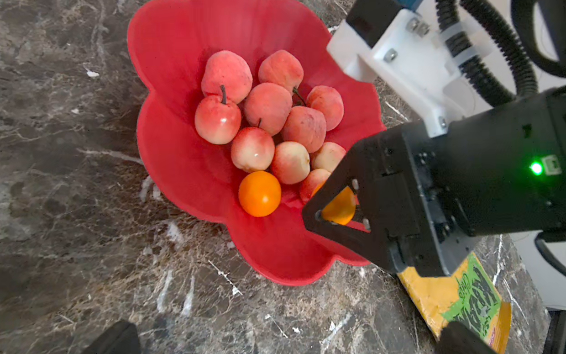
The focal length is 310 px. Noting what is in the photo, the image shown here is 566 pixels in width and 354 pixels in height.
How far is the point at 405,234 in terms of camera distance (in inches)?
5.53

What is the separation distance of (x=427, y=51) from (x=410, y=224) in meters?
0.09

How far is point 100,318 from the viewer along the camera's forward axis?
0.586ft

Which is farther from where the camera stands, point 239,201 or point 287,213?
point 287,213

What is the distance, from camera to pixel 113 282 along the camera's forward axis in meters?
0.19

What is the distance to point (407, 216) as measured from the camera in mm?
139

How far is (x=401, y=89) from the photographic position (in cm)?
15.7

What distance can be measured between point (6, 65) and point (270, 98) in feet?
0.58

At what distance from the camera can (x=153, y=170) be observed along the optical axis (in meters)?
0.17

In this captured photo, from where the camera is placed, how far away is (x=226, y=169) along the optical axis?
25.4 centimetres

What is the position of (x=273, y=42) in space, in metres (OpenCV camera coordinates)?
(-0.010, -0.128, 0.307)

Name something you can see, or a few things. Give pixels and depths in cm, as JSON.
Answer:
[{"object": "fruit bowl", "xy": [185, 19], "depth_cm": 23.0}]

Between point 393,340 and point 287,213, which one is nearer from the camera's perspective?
point 287,213

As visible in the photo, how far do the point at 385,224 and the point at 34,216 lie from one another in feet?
0.63

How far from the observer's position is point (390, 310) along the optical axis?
12.11 inches

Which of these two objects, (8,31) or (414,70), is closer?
(414,70)

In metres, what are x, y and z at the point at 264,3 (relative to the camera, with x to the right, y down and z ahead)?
(-0.017, -0.154, 0.285)

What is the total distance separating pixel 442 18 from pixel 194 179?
0.17 metres
